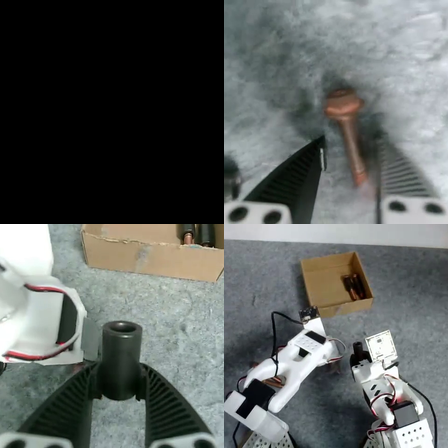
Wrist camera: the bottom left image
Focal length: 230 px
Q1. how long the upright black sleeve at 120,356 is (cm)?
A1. around 3.6 centimetres

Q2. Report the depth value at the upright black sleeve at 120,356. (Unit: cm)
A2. around 9.6 centimetres

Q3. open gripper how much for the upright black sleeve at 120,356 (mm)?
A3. around 17 millimetres

